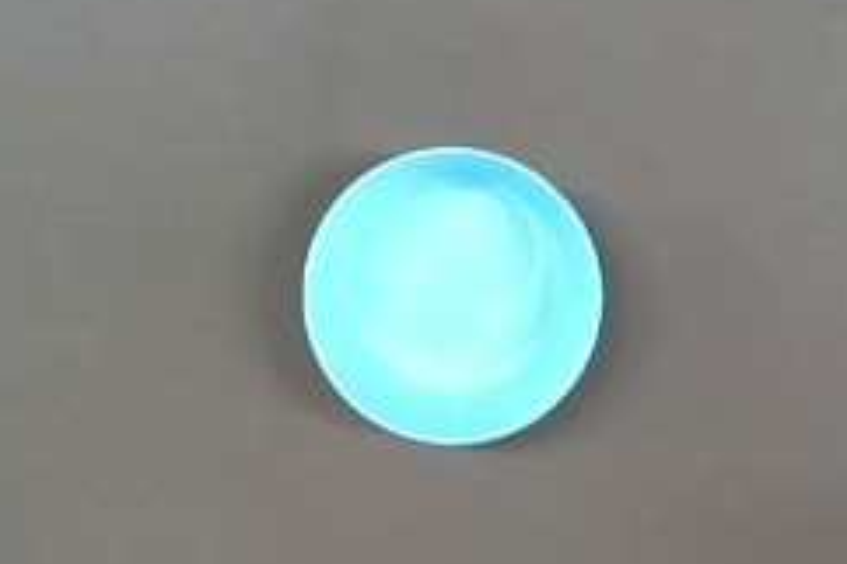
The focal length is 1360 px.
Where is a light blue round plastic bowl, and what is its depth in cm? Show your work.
Pixel: (453, 292)
Edges: (302, 296), (600, 296)
Size in the image = 600 - 302 = 298 px
Physical size ≈ 12.1 cm
Distance = focal length * physical size / size in the image = 1360 * 12.1 / 298 = 55.2 cm
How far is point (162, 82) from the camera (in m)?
0.559
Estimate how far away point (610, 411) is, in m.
0.600
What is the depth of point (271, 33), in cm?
55.6
